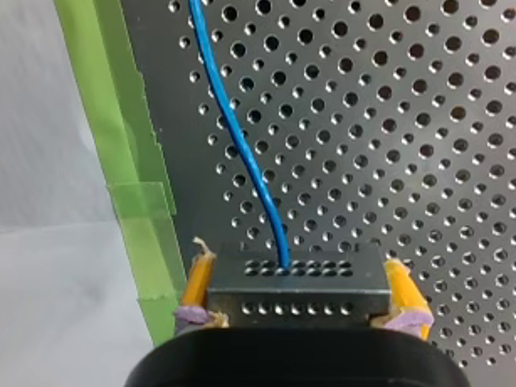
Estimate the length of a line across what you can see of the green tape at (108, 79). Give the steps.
Real size ≈ 3.9 cm
Edge pixels: (102, 164), (158, 148)
Apparent size = √((158 − 102)² + (164 − 148)²) = 58 px
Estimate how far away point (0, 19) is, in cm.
29.8
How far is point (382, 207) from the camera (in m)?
0.327
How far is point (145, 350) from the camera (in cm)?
38.9
